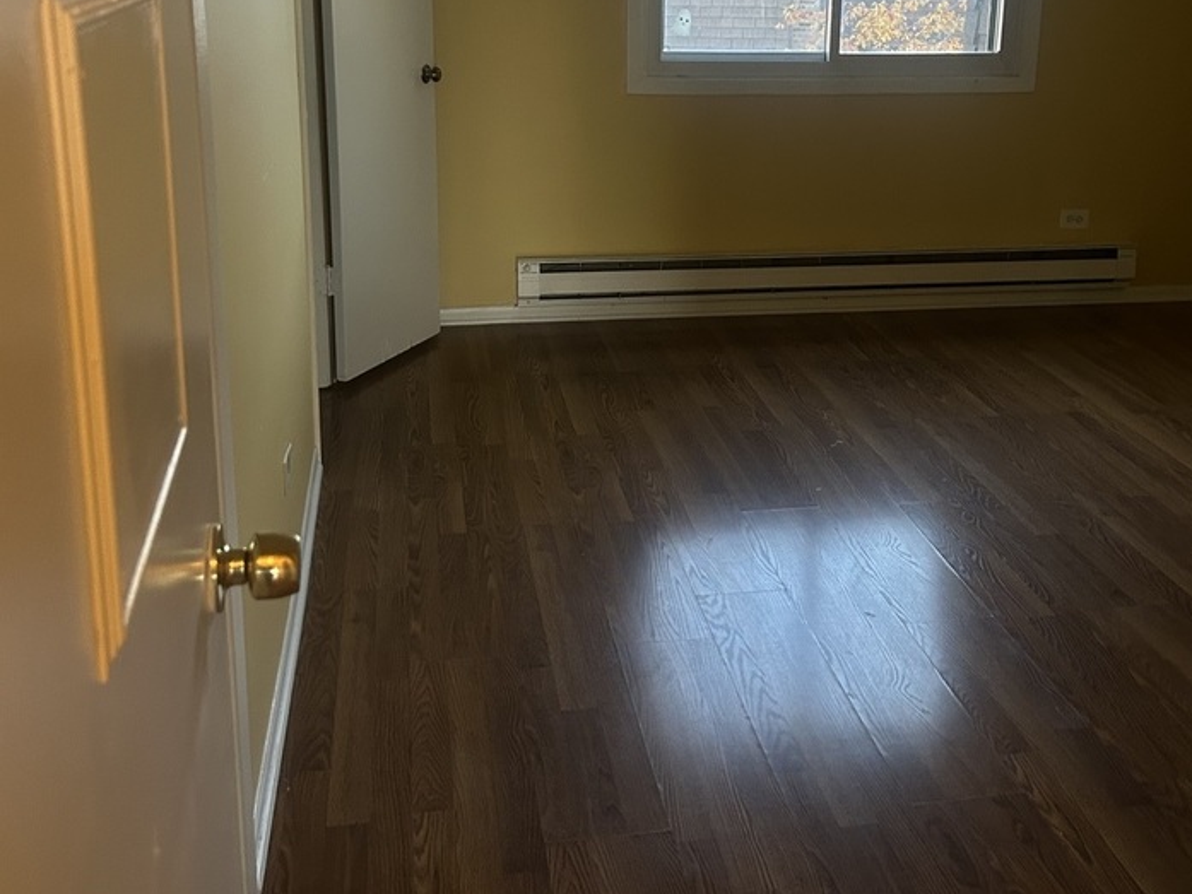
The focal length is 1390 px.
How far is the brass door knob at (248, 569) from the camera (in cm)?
105.8
